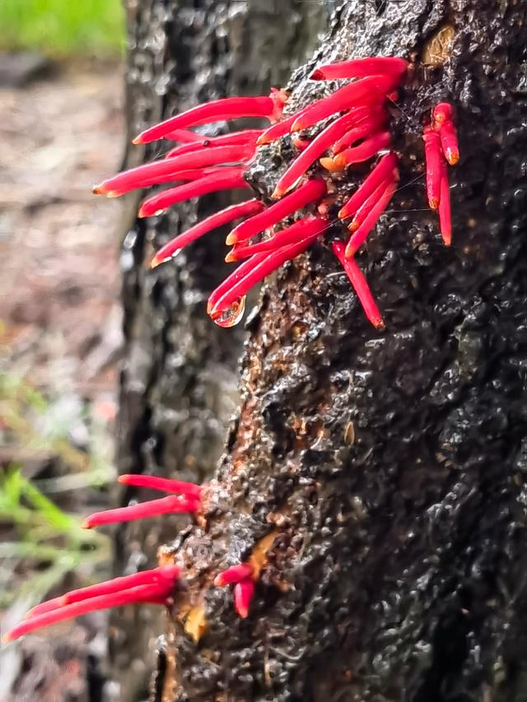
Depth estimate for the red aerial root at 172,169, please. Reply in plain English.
In camera coordinates, the red aerial root at 172,169 has a depth of 7.4 in.

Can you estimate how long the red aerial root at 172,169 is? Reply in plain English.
The real-world length of the red aerial root at 172,169 comes to approximately 1.2 in.

